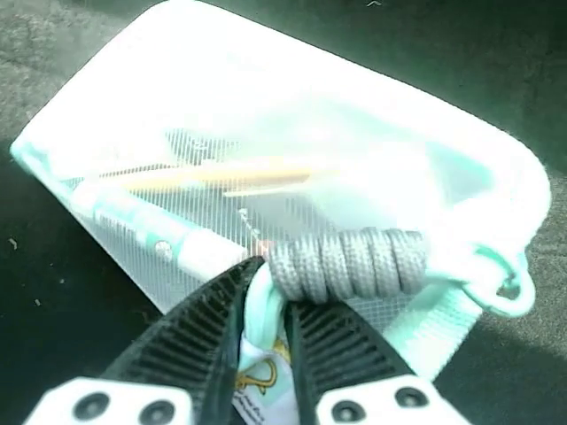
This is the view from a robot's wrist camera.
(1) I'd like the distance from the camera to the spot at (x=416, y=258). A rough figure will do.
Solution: 10 centimeters
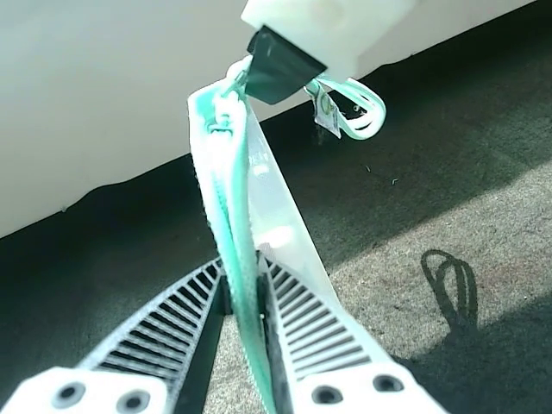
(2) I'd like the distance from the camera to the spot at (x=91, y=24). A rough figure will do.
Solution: 39 centimeters
